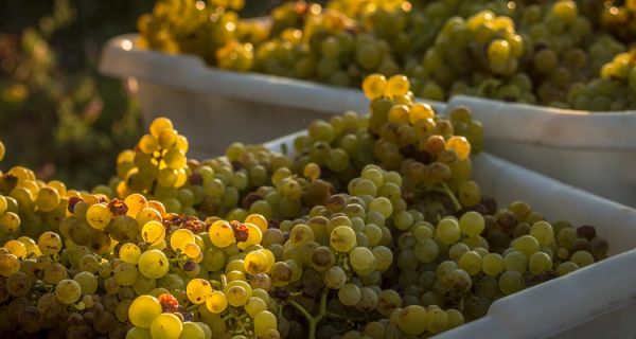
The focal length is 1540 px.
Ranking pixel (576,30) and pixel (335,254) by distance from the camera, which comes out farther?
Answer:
Pixel (576,30).
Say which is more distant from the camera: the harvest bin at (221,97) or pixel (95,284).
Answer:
The harvest bin at (221,97).
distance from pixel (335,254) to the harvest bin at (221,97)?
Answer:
0.70 metres.
